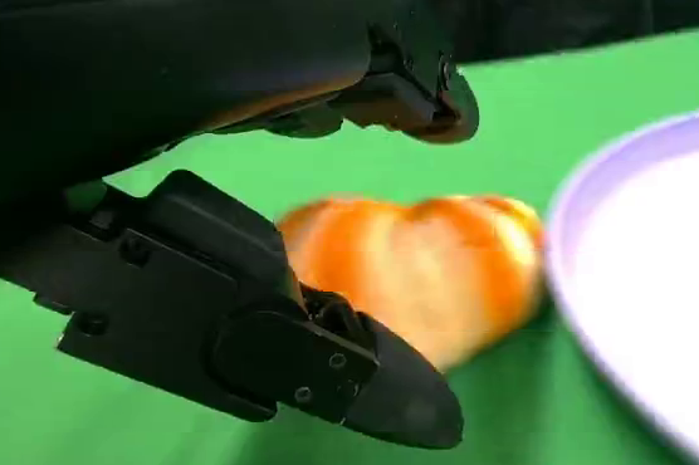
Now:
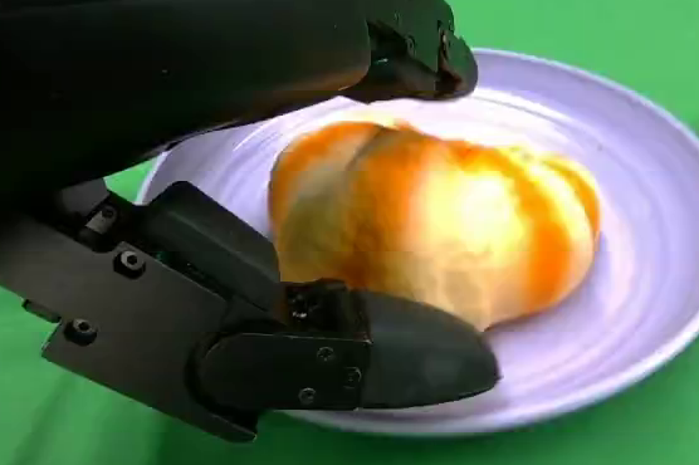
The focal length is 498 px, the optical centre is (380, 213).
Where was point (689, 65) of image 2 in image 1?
out of view
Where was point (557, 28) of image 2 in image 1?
out of view
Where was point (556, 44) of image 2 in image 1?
out of view
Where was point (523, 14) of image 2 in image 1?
out of view
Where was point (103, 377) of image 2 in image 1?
on the gripper
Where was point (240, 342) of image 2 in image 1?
on the gripper
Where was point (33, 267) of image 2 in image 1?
on the gripper
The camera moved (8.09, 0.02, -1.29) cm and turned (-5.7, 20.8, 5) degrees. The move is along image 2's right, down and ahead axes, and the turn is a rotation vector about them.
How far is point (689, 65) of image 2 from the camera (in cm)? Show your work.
Match in image 1: out of view, so can't triangulate
Estimated depth ≈ 26.2 cm
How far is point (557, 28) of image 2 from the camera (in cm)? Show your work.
Match in image 1: out of view, so can't triangulate
Estimated depth ≈ 31.8 cm
